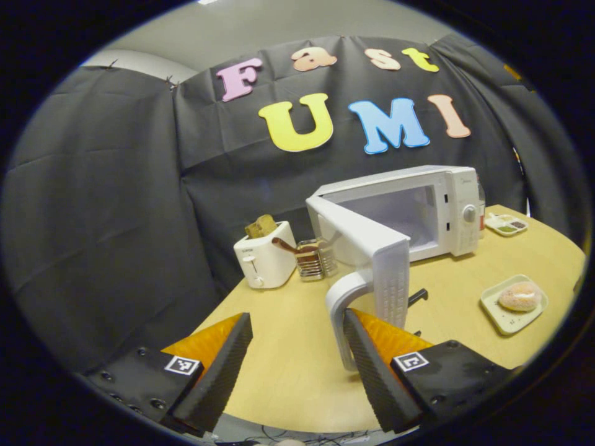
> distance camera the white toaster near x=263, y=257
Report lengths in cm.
55.3 cm
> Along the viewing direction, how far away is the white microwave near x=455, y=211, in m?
0.380 m
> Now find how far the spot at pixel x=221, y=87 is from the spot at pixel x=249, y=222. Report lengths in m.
0.945 m
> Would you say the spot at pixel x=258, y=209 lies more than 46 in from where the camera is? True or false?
false
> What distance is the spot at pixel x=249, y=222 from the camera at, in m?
0.937 m
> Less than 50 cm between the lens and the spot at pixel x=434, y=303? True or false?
true
